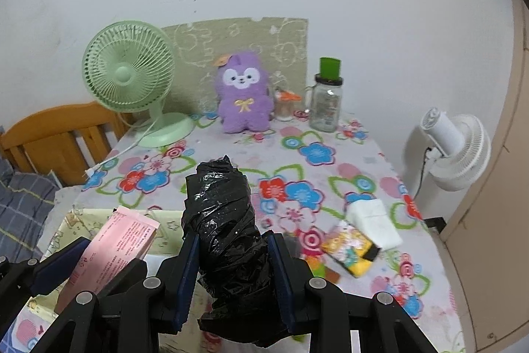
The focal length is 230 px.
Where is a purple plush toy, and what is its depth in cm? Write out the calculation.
Position in the image: (240, 82)
Opposite edges: (218, 95), (267, 90)
Size in pixels = sqrt((267 - 218)^2 + (95 - 90)^2) = 49 px
Physical size ≈ 12.2 cm
Distance = focal length * physical size / size in pixels = 230 * 12.2 / 49 = 57.3 cm
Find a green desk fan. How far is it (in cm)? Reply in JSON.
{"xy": [127, 67], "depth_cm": 37.8}
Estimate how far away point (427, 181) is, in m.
0.801
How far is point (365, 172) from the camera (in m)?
0.416
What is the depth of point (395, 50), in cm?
48.1
